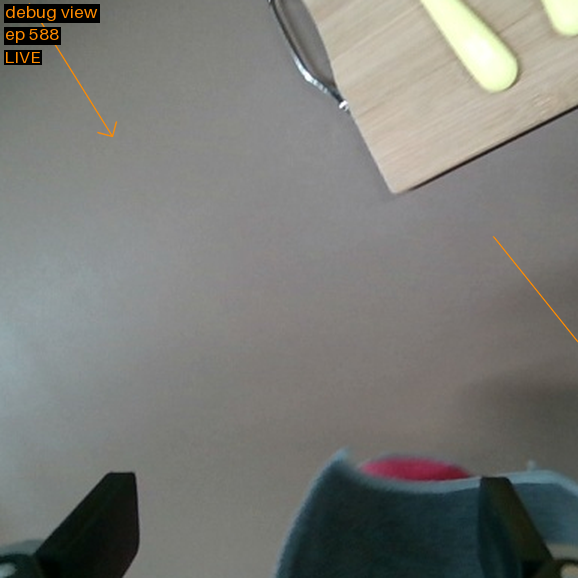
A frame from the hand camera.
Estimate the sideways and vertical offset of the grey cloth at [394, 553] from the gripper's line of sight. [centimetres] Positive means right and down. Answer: [2.3, 2.2]
